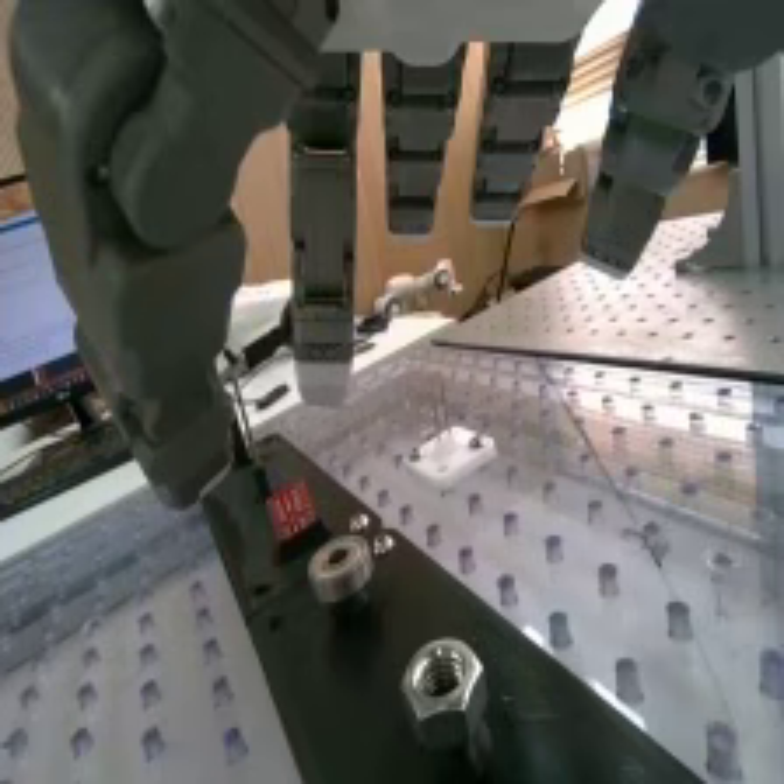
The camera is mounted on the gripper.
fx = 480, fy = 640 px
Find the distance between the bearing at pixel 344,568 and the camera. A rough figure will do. about 17 centimetres
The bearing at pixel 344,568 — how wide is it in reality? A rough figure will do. about 2 centimetres
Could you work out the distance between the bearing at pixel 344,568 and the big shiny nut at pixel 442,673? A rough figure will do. about 6 centimetres
